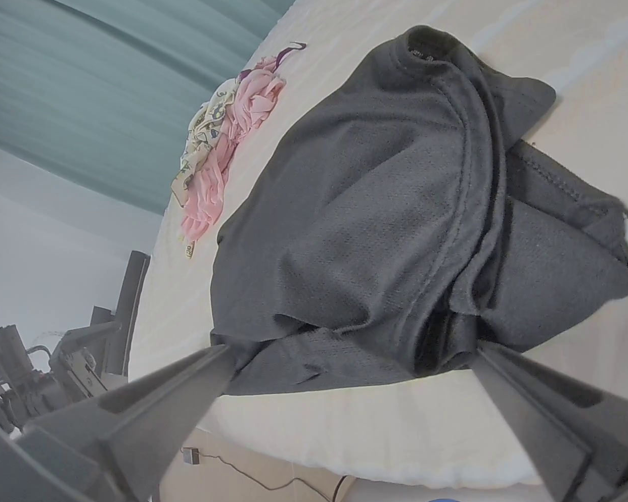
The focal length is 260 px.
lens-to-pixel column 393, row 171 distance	12.1 centimeters
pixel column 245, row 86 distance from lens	41.8 centimeters
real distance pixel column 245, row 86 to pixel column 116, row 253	273.3 centimeters
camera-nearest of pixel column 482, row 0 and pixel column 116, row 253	pixel column 482, row 0
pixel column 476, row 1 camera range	12.8 centimeters
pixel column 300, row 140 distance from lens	18.1 centimeters
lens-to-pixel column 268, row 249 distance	19.0 centimeters
